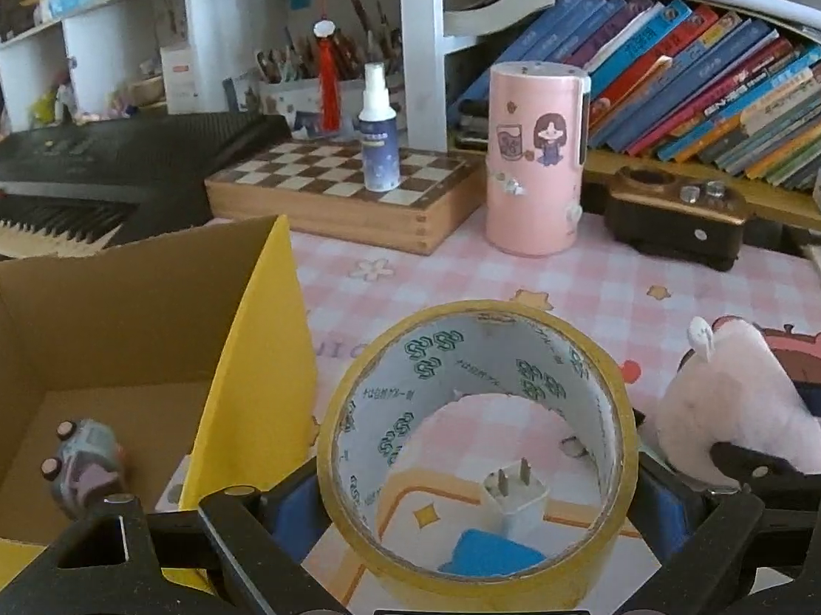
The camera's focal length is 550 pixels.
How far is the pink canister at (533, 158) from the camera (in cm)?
47.1
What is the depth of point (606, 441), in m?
0.13
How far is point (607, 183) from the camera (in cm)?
49.9
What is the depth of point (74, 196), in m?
0.61
